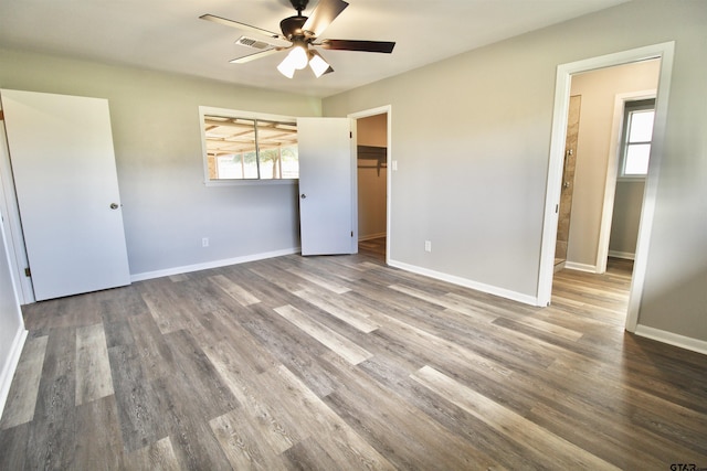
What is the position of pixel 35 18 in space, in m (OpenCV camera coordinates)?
(-2.42, -1.66, 2.43)

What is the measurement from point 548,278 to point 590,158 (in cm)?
203

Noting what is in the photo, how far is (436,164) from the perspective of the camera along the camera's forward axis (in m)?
3.66

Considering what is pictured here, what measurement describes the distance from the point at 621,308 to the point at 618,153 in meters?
1.93

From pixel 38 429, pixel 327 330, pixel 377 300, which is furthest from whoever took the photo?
pixel 377 300

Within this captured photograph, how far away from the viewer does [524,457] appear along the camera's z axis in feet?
4.62

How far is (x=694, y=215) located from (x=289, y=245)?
14.7 feet

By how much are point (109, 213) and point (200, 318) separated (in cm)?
174

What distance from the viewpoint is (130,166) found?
3.70 m

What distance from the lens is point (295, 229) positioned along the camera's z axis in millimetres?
5168

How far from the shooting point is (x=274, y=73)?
383 cm

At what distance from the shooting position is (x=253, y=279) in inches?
153

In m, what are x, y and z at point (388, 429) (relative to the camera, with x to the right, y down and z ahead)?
(0.17, 0.96, 1.57)

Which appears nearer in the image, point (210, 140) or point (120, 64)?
point (120, 64)

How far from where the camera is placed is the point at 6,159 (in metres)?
2.99

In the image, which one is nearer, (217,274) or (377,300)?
(377,300)

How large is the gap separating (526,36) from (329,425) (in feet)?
11.1

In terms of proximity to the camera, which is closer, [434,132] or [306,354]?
[306,354]

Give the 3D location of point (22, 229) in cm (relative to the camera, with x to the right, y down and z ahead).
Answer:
(-322, -5, 310)

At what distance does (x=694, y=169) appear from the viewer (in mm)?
2131

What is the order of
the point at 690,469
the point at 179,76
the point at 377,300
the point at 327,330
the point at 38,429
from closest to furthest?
the point at 690,469 < the point at 38,429 < the point at 327,330 < the point at 377,300 < the point at 179,76

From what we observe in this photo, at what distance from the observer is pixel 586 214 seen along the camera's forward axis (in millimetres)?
4031

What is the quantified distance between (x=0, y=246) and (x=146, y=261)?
1.51 meters
